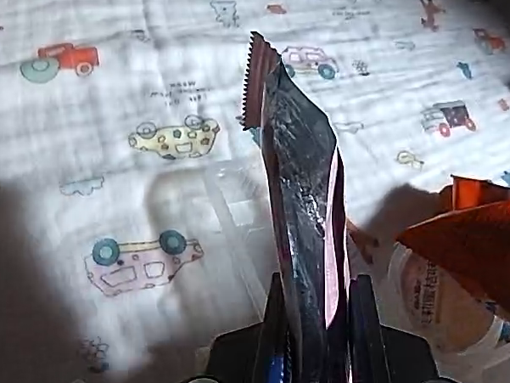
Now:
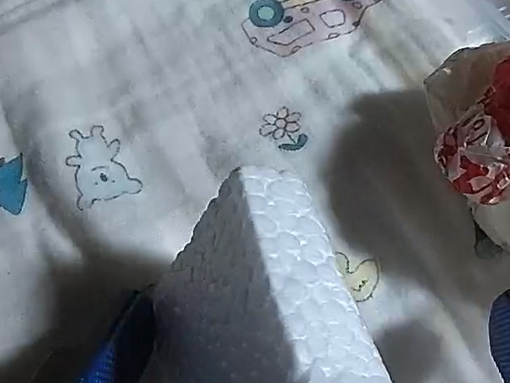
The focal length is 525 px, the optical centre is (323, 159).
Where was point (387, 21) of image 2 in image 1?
[195, 280]
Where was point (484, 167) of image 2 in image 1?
out of view
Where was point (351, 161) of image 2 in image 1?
out of view
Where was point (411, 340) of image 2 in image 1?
out of view
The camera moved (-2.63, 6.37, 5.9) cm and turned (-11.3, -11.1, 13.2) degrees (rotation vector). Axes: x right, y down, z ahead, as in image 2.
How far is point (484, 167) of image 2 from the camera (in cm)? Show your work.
In image 1: out of view, so can't triangulate
Estimated depth ≈ 11.9 cm
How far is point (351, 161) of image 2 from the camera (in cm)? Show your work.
In image 1: out of view, so can't triangulate
Estimated depth ≈ 15.2 cm
